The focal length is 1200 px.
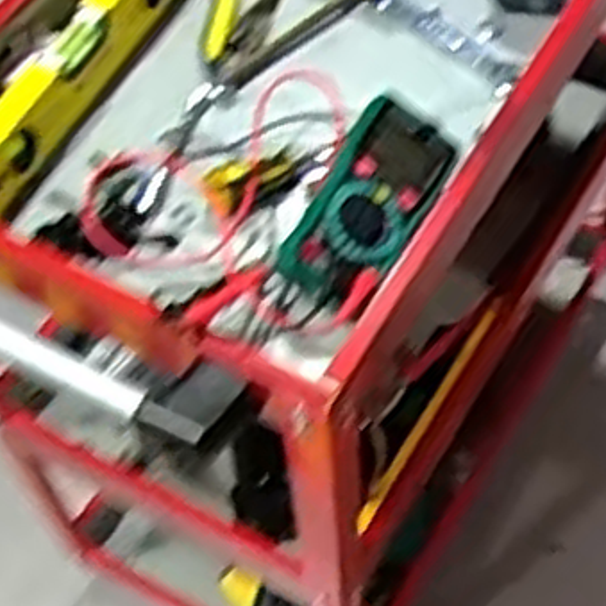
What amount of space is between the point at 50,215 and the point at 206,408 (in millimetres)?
203

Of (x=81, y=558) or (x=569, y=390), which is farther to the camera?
(x=569, y=390)

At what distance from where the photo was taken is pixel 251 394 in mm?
682

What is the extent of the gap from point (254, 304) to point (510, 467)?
72.0 cm

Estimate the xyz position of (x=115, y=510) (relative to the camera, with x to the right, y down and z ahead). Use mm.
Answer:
(-199, 221, 1292)

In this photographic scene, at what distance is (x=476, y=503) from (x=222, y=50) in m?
0.676

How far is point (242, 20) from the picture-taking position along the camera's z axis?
2.884ft

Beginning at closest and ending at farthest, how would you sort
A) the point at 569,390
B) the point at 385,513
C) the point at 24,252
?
the point at 24,252 < the point at 385,513 < the point at 569,390

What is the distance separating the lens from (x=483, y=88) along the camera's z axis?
2.755 ft

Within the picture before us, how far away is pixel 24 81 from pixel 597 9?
1.277 feet

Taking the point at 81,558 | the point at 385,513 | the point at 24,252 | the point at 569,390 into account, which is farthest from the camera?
the point at 569,390

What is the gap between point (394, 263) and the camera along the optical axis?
28.08 inches

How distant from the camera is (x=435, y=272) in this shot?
28.58 inches

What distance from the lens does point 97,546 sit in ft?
4.272

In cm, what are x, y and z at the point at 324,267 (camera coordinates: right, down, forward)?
(1.3, -2.1, 71.7)

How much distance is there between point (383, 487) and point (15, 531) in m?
0.648

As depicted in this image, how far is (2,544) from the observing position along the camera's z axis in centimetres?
143.1

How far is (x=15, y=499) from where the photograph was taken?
1.451 metres

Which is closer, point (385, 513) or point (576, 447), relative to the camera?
point (385, 513)

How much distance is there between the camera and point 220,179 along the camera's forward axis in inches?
30.62

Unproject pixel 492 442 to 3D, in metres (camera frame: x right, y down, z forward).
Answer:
(0.204, 0.150, 1.273)

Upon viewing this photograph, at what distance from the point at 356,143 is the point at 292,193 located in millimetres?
67
